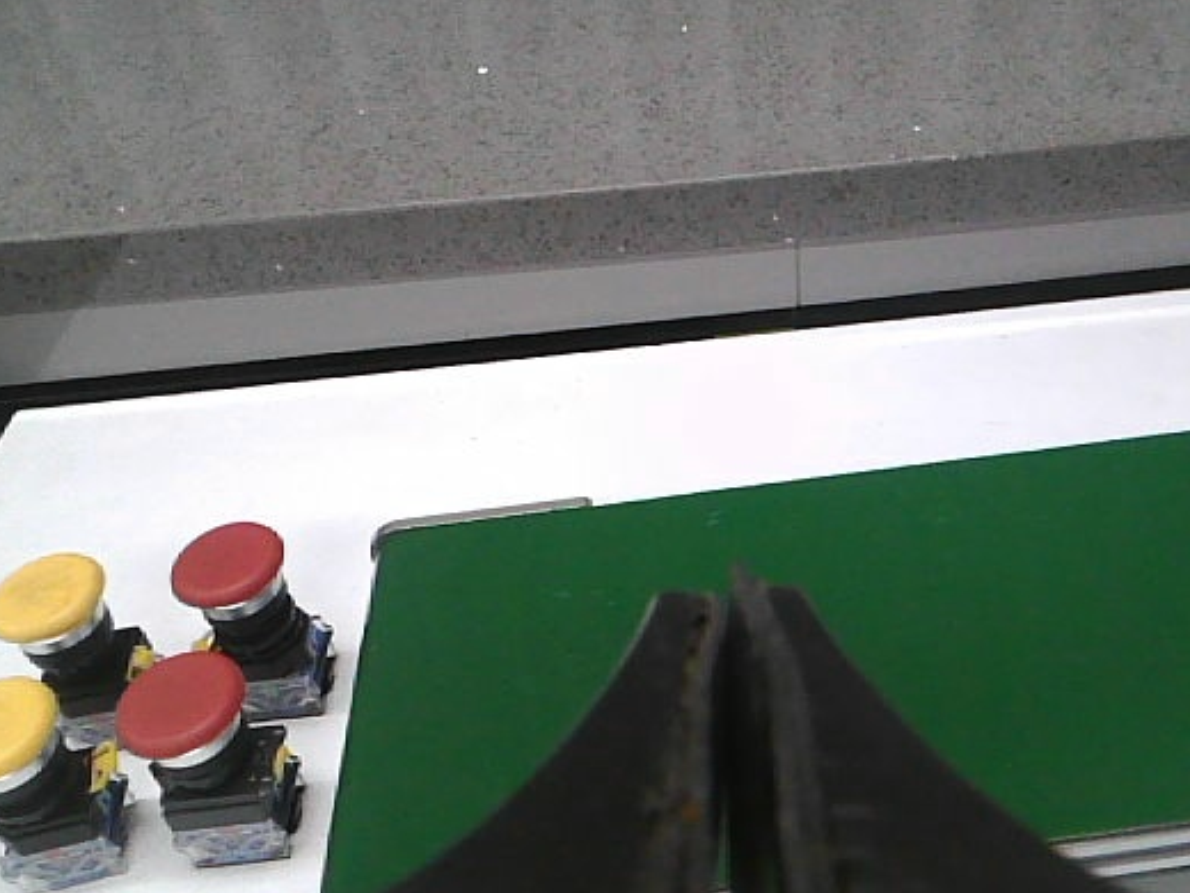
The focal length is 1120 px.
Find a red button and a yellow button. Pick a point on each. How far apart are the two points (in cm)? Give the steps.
Red button: at (227, 564), depth ~ 39.1 cm
Yellow button: at (49, 598), depth ~ 38.3 cm
Offset in the image plane ~ 5.7 cm
Depth offset = 39.1 - 38.3 = 0.8 cm
Straight-line distance = sqrt(offset in the image plane**2 + depth offset**2) = sqrt(5.7**2 + 0.8**2) = 5.8 cm
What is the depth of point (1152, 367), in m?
0.558
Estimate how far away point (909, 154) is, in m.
0.541
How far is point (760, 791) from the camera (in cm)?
10.0
